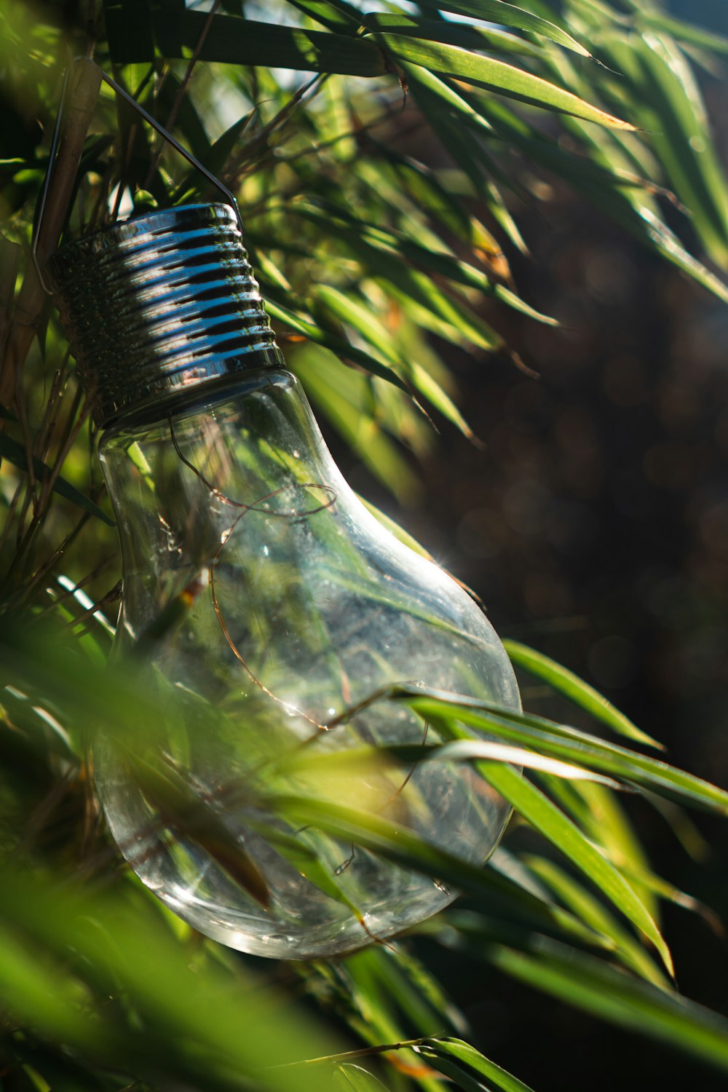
<question>gripper aperture needed for the green leaf at 494,76 in mm? Number only.</question>
<answer>9</answer>
<question>Okay, and how long is the light bulb at 258,609 in mm? Number only.</question>
<answer>204</answer>
<question>How far does the camera sit from the green leaf at 494,76 in mm? Number only.</question>
<answer>453</answer>
<question>How wide must the gripper open to fit around the threaded metal cap in mm? Number only.</question>
<answer>52</answer>
